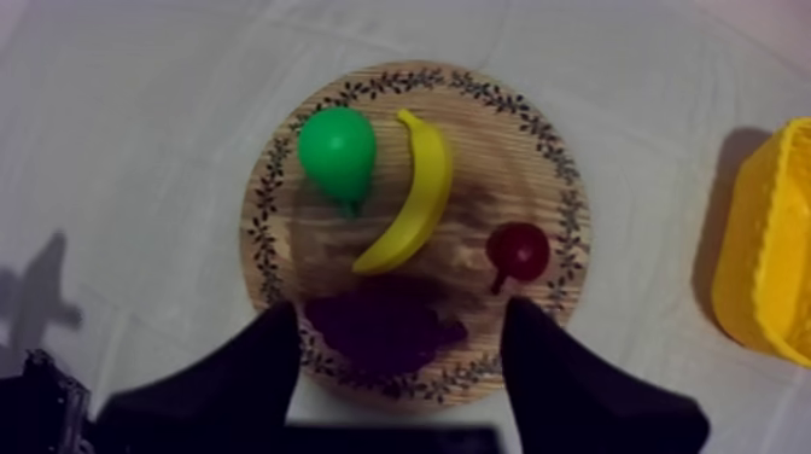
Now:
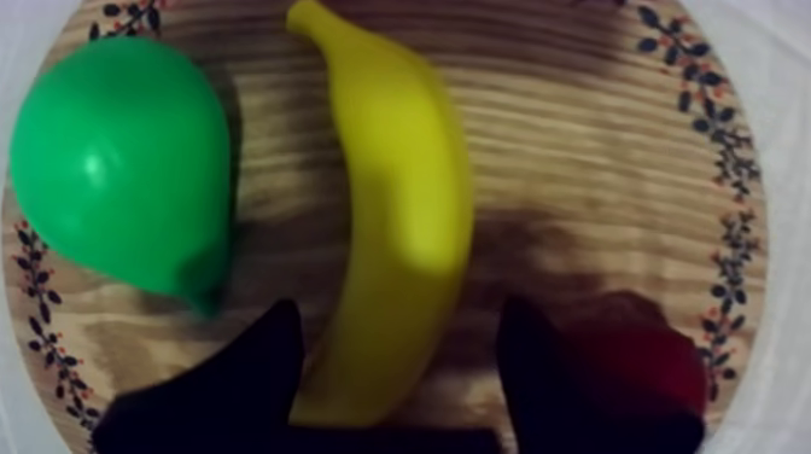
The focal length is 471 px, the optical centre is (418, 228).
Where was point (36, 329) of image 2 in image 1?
[255, 223]
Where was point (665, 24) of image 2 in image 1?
[531, 119]
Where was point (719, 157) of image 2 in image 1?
[556, 167]
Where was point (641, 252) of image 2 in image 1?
[525, 206]
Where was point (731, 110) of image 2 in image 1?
[562, 149]
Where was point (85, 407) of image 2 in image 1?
[269, 264]
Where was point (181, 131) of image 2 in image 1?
[367, 137]
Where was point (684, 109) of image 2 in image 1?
[539, 150]
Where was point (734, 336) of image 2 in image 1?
[576, 246]
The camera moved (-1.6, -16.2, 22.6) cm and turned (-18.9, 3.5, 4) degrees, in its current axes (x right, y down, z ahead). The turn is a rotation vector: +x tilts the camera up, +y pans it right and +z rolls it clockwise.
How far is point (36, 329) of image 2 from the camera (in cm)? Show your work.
In image 1: (255, 223)
Lens distortion: too large to triangulate
Depth by eye ≈ 14.1 cm
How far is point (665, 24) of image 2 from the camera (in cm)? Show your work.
In image 1: (531, 119)
Lens distortion: too large to triangulate
Depth by eye ≈ 12.9 cm
